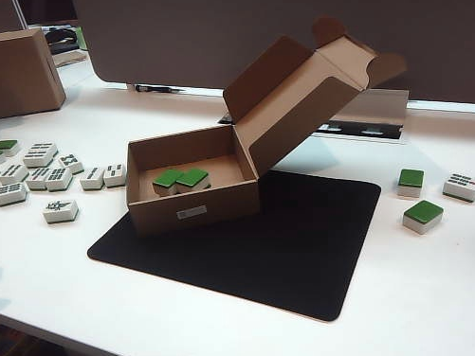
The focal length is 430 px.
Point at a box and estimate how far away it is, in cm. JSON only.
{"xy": [295, 87], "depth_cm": 69.4}
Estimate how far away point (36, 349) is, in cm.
128.1
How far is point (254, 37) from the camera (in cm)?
90.9
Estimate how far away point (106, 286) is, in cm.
56.2
